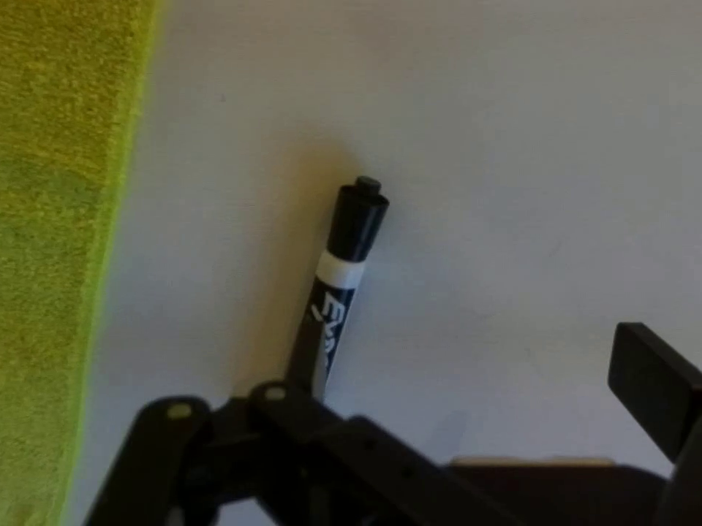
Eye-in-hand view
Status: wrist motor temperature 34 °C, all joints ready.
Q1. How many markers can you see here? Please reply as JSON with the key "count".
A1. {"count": 1}

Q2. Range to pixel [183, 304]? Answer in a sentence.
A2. From where the picture was taken, pixel [183, 304] is about 0.226m away.

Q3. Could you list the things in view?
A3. I can see a black and white marker, a yellow-green cloth, a pale surface and parts of a black gripper.

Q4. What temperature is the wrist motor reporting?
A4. The wrist motor is reporting 34 °C.

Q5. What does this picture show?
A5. It shows a dark Expo marker lying on a pale surface beside a yellow-green cloth, with black gripper parts along the bottom and right edges.

